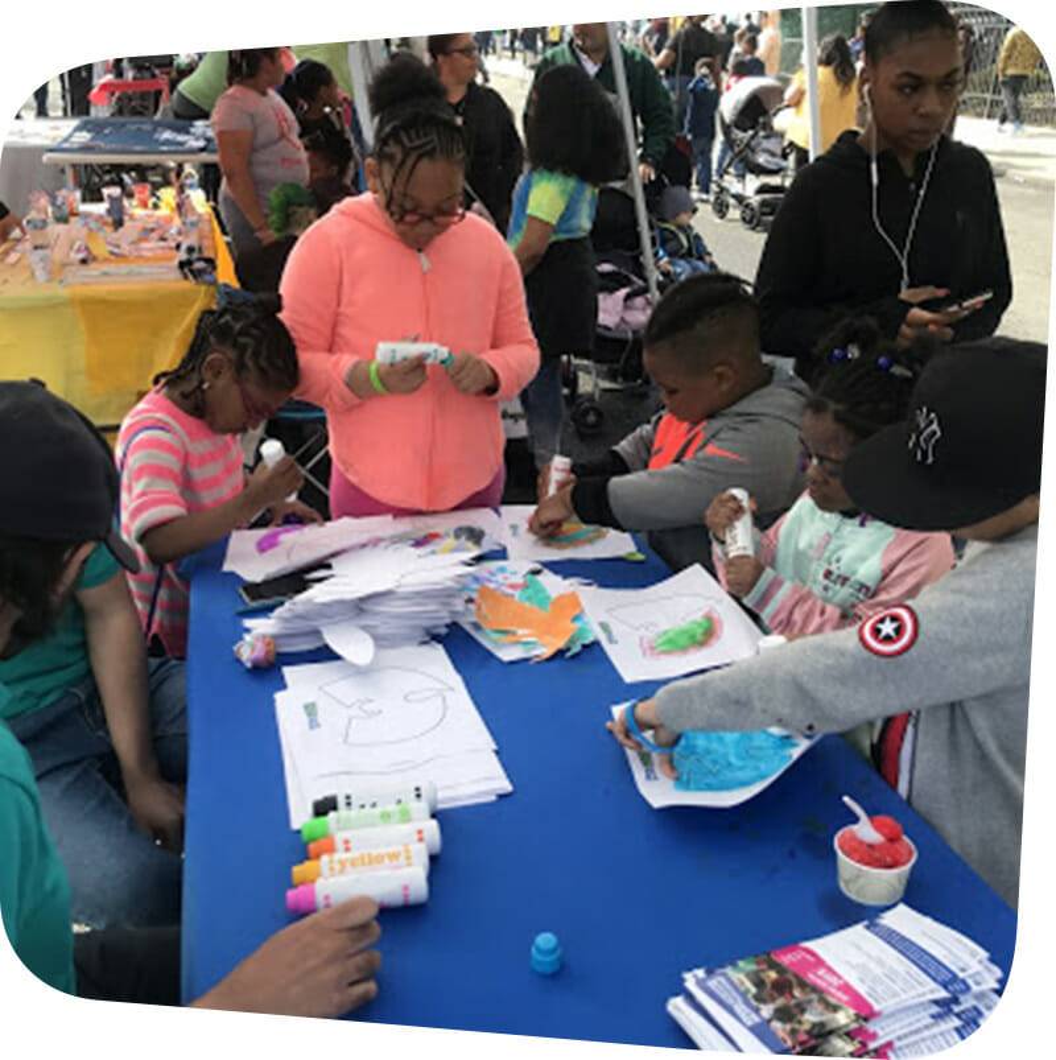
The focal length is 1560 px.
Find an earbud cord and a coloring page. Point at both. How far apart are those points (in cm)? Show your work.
Earbud cord: at (912, 219), depth ≈ 242.7 cm
Coloring page: at (671, 626), depth ≈ 227.2 cm
Offset in the image plane ≈ 73.7 cm
Depth offset = 242.7 - 227.2 = 15.5 cm
Distance = √(offset in the image plane² + depth offset²) = √(73.7² + 15.5²) = 75.3 cm
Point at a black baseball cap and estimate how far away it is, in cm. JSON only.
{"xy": [958, 440], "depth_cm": 164.4}
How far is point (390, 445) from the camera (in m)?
2.612
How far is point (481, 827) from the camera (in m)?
1.856
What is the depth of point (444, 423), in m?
2.611
